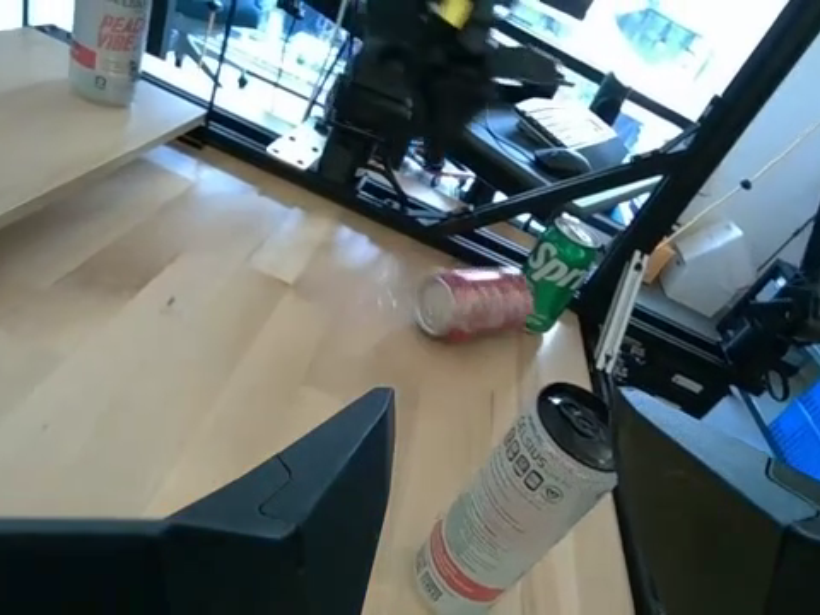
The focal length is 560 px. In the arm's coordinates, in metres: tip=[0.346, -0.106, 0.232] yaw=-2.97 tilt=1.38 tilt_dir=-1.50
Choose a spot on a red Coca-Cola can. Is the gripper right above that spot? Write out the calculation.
Red Coca-Cola can: pixel (472, 299)
Going straight down, the gripper lands: below the picture
Gap right in the picture: about 0.098 m
Gap up in the picture: about 0.367 m
Picture right, in the arm's axes = (cos(yaw), sin(yaw)) = (cos(-2.97), sin(-2.97)) = (-0.985, -0.171)
Picture up, in the arm's axes = (-sin(yaw), cos(yaw)) = (0.171, -0.985)
Move = gap right * picture right + gap up * picture up = 0.098 * (-0.985, -0.171) + 0.367 * (0.171, -0.985) = (-0.034, -0.378) m
New position = tip + move = (0.346, -0.106) + (-0.034, -0.378) = (0.312, -0.484) m
Length of the move = sqrt((-0.034)^2 + (-0.378)^2) = 0.380 m
Lined up (within 0.02 m)? 0.380 >= 0.02, so no
